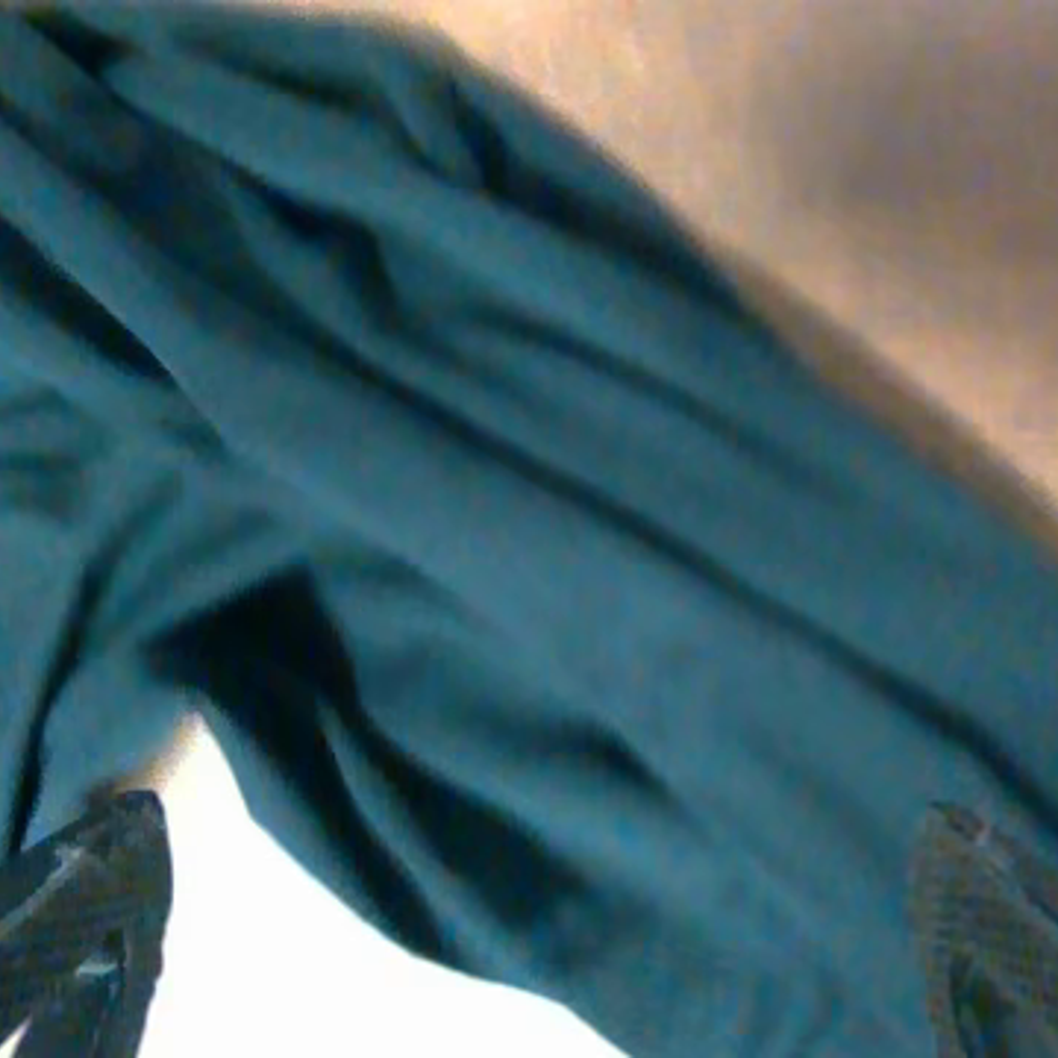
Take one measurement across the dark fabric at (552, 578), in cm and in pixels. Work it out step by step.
Real span ≈ 20.2 cm
Opposite edges: (507, 979), (600, 159)
Span in the image = √((600 − 507)² + (979 − 159)²) = 825 px
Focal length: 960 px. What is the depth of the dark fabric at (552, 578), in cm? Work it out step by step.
Depth = focal length × real span ÷ span in the image = 960 × 20.2 ÷ 825 = 23.5 cm
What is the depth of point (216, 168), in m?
0.248
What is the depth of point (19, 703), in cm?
25.9
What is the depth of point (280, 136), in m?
0.241
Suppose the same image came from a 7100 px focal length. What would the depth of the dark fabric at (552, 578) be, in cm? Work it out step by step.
Depth = focal length × real span ÷ span in the image = 7100 × 20.2 ÷ 825 = 173.8 cm
